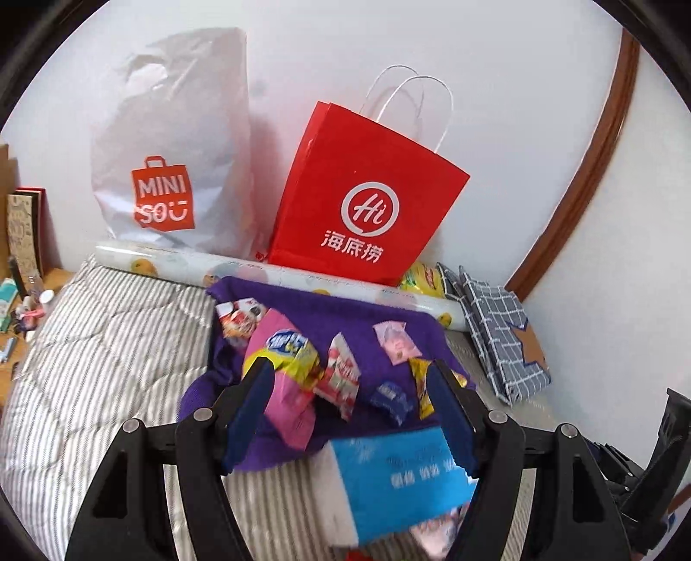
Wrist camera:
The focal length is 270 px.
> The red paper bag at 363,194 is how far from the camera, in centimeters? No need to be exact. Answer in a sentence.
It's about 35 centimeters away.
> Point 356,357 is how far from the camera, in centimeters? No need to be exact. Answer in a sentence.
It's about 34 centimeters away.
> The blue tissue box at 402,475 is how far from the camera, in centimeters? No need to be exact. Answer in a sentence.
It's about 17 centimeters away.
> The purple cloth at 346,315 is how far from the camera, in centimeters? No need to be exact. Answer in a sentence.
It's about 38 centimeters away.
> Point 305,289 is how far from the camera, in centimeters? No need to be exact. Answer in a sentence.
It's about 35 centimeters away.
> The printed roll at 259,272 is how far from the camera, in centimeters? No need to be exact. Answer in a sentence.
It's about 33 centimeters away.
> In this picture, how far from the camera is point 155,346, in centimeters? No need to be exact. Tell me briefly.
Somewhere near 22 centimeters.
> What depth would a depth sensor at the camera report for point 349,192, in centimeters? No need to be exact. Tell me briefly.
Somewhere near 35 centimeters.
